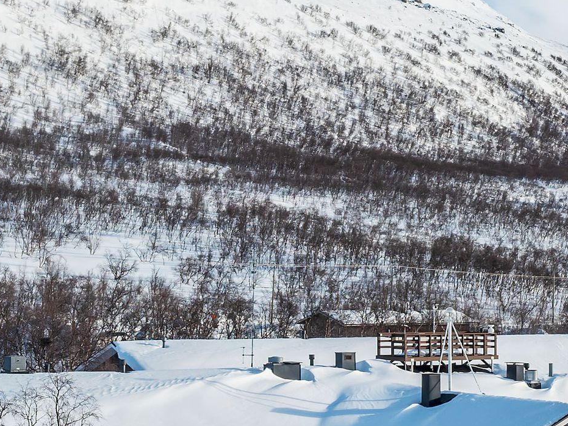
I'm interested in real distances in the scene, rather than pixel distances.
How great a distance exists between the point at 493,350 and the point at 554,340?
13.5 meters

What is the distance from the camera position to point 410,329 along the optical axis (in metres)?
51.3

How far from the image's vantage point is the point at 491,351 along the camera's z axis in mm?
49830

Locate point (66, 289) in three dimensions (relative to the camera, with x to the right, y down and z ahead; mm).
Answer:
(-16096, 5725, 78066)

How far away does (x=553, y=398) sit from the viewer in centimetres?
3836

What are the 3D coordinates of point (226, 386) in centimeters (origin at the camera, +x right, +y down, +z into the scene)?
(-189, 570, 3438)

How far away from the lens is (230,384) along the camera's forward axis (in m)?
34.7

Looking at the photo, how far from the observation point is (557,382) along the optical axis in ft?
131

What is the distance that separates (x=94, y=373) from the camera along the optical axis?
34655 mm

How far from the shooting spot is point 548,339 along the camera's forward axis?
59555 mm

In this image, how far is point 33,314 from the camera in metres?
70.2

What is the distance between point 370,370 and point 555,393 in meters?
6.93

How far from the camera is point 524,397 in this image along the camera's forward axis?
1290 inches

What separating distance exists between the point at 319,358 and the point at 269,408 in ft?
56.1

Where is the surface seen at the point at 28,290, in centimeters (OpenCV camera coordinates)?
(-1872, 575, 7714)
